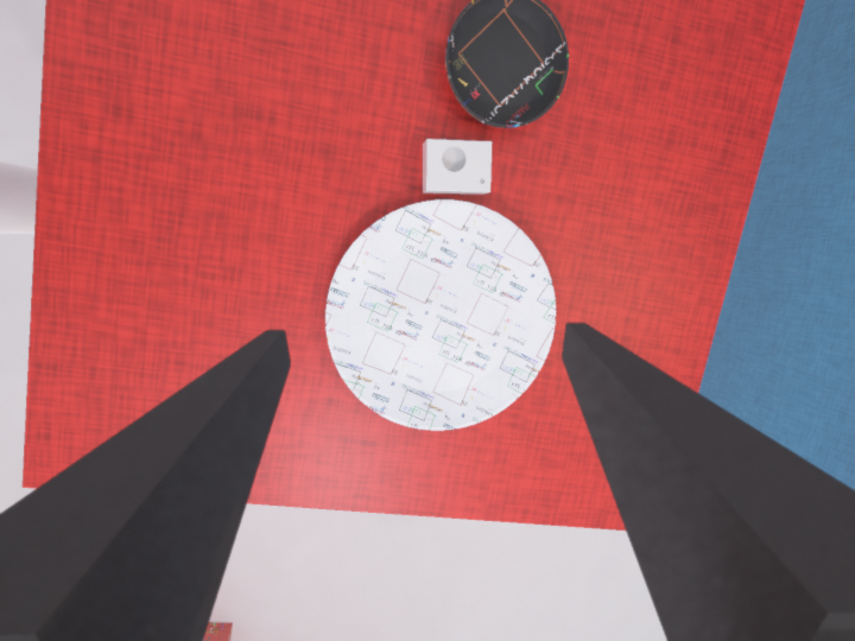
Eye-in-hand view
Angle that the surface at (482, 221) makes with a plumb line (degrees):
65
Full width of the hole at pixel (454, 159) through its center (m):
0.02
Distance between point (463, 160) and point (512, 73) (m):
0.10
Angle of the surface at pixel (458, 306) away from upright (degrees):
90
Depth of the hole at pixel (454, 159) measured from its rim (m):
0.01
